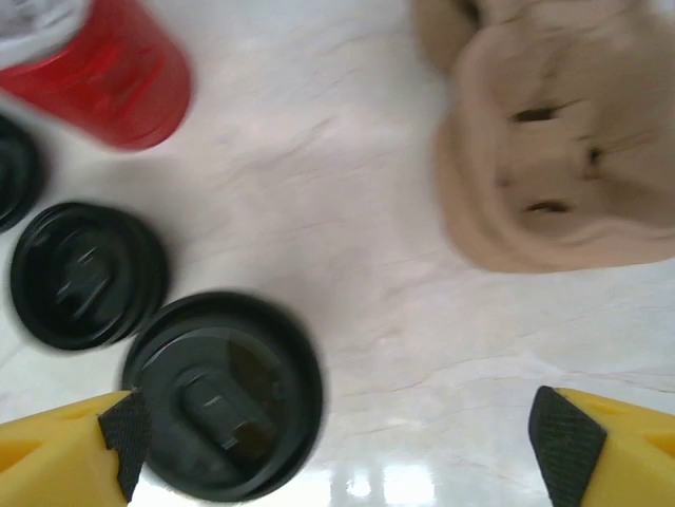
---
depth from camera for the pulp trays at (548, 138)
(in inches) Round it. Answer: around 8 in
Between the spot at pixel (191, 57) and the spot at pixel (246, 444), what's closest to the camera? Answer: the spot at pixel (246, 444)
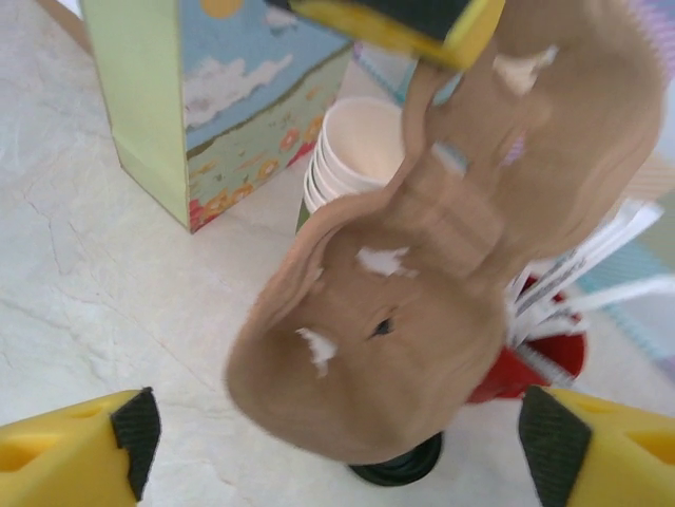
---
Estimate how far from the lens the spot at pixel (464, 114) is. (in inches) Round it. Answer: around 7 in
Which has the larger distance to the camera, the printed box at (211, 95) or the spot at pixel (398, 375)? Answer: the printed box at (211, 95)
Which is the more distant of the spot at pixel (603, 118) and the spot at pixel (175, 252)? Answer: the spot at pixel (175, 252)
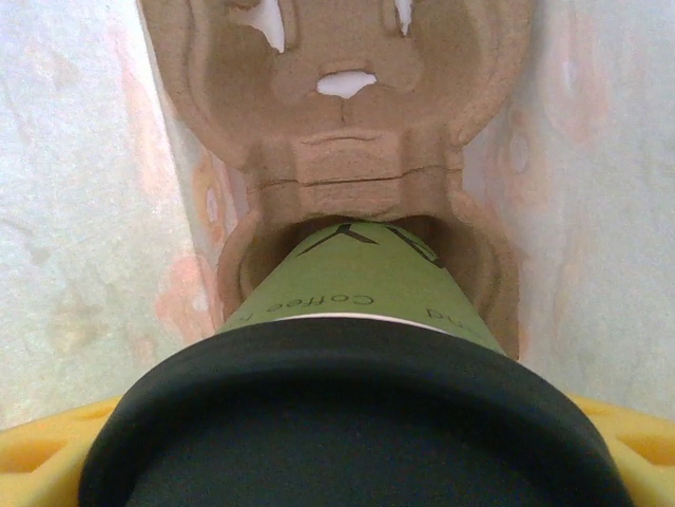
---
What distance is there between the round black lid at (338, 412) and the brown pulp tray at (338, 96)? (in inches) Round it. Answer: around 5 in
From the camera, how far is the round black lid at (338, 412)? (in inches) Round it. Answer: around 2 in
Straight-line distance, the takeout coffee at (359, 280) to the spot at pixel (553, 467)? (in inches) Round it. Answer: around 2 in
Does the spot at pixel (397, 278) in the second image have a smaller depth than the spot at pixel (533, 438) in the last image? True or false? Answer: false
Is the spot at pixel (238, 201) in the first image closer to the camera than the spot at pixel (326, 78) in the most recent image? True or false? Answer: false
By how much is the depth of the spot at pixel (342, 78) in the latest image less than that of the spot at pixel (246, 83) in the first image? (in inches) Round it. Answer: 5 in
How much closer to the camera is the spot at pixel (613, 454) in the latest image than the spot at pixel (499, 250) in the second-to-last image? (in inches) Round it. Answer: 4 in
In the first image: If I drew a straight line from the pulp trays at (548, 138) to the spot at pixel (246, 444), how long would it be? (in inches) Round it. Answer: around 8 in
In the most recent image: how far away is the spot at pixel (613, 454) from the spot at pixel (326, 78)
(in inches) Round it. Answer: around 6 in
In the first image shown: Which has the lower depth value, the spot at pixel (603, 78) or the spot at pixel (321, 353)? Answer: the spot at pixel (603, 78)
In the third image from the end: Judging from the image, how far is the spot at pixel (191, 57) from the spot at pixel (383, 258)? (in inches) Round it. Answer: around 8 in
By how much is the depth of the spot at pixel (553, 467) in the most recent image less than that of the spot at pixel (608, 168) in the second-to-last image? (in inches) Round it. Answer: 4 in
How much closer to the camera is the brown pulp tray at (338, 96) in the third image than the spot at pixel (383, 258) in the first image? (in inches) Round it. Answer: 5 in
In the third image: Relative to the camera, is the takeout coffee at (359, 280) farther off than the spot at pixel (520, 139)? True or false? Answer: false
